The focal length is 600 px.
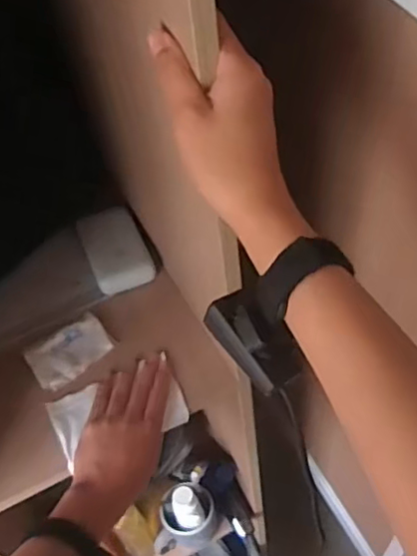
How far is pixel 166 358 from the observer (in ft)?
2.305

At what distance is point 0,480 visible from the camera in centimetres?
63.2

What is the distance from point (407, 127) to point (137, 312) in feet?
1.262

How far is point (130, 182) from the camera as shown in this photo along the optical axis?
0.842m

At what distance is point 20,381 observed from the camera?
694mm

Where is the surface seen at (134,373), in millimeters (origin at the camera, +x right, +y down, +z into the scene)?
(-83, 111, 690)

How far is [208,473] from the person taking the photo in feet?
3.184

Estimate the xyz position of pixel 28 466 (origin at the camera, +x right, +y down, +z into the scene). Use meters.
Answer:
(-0.188, 0.200, 0.640)

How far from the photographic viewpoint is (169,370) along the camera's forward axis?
0.691 metres

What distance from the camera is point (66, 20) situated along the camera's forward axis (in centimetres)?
74.4

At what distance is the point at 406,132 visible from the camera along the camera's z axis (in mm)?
513

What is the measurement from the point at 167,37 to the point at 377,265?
347mm

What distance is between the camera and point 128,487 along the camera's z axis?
0.589 meters

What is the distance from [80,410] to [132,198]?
1.005ft

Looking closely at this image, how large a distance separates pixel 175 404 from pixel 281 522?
916 millimetres

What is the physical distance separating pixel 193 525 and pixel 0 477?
1.337ft

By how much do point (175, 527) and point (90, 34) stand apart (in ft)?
2.341

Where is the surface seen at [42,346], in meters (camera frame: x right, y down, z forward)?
(-0.191, 0.084, 0.723)
